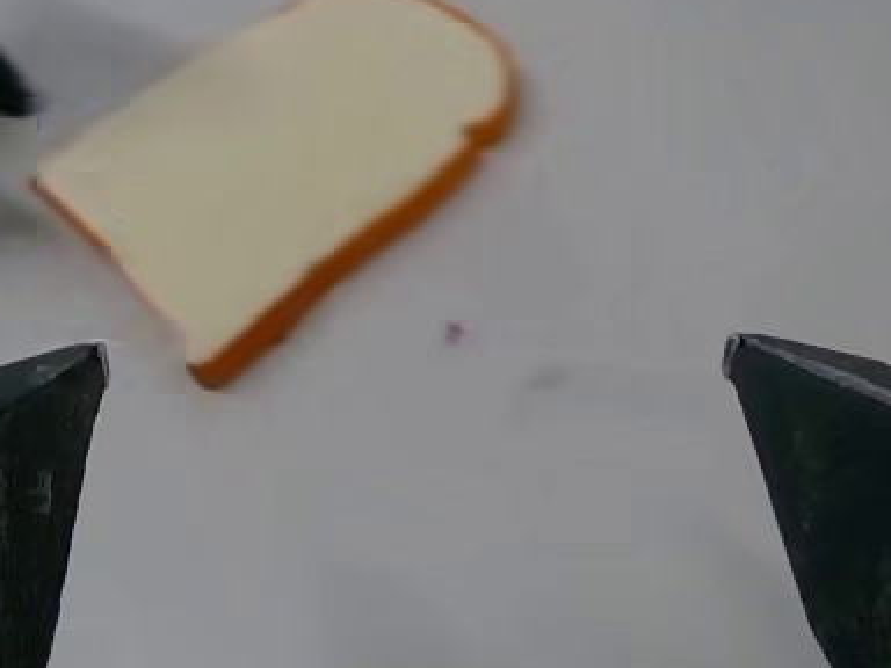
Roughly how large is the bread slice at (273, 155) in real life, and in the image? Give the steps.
Physical span: about 13.2 cm
Opposite edges: (131, 276), (448, 8)
Apparent span = sqrt((448 - 131)^2 + (276 - 8)^2) = 415 px
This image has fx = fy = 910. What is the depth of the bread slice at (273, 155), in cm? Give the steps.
Depth = focal length * physical span / apparent span = 910 * 13.2 / 415 = 28.9 cm
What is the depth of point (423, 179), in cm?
25.6
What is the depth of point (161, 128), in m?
0.29
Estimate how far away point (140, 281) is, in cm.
26.2
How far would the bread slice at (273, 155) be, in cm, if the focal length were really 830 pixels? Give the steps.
Depth = focal length * physical span / apparent span = 830 * 13.2 / 415 = 26.4 cm
